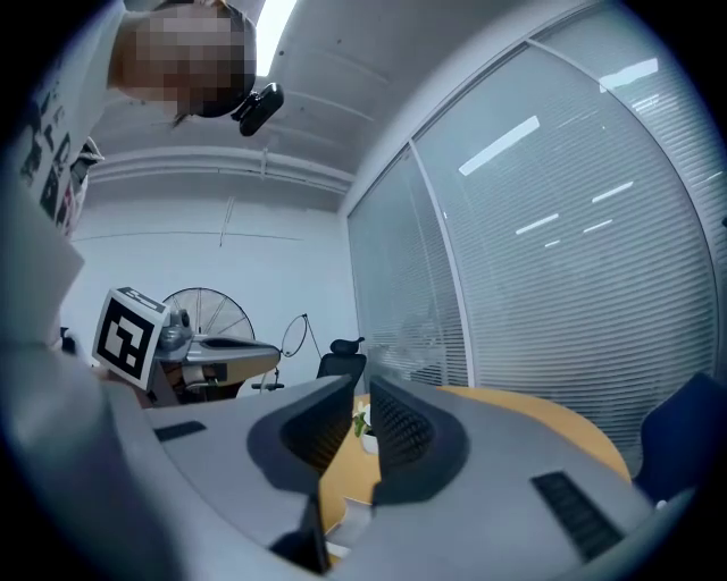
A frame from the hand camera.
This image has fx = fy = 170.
Question: Is the point at (364, 376) nearer the camera than the point at (431, 191), or is it the reverse?
Answer: The point at (431, 191).

Question: From the camera, how far is the point at (444, 291)?
Answer: 0.89 meters.

Question: Compute the depth of the point at (381, 204) in camera coordinates.
Answer: 1.38 meters.

